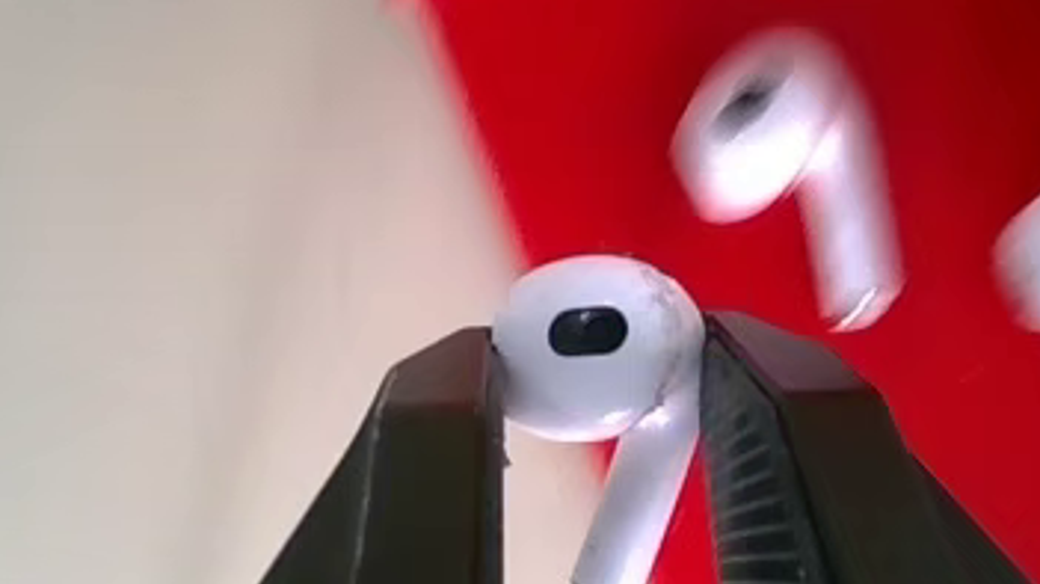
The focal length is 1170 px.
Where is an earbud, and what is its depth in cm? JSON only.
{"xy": [777, 123], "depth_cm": 15.2}
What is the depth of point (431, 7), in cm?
16.7
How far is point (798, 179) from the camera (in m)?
0.159
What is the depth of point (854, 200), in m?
0.157
